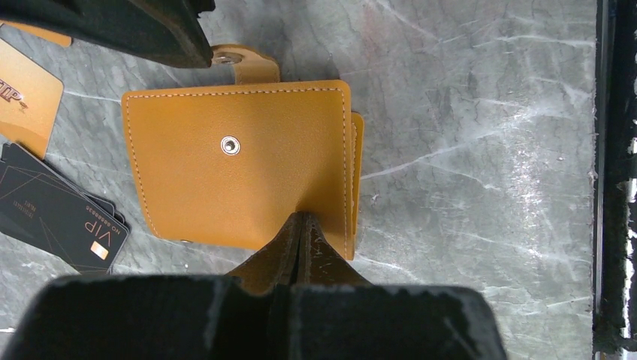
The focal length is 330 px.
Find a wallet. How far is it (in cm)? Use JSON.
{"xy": [246, 148], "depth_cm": 14.0}
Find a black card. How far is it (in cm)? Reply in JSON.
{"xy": [52, 217], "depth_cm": 19.8}
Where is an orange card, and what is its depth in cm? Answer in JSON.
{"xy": [31, 89], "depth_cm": 17.6}
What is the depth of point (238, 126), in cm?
13.8
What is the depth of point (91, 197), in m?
0.19
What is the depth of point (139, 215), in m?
0.19
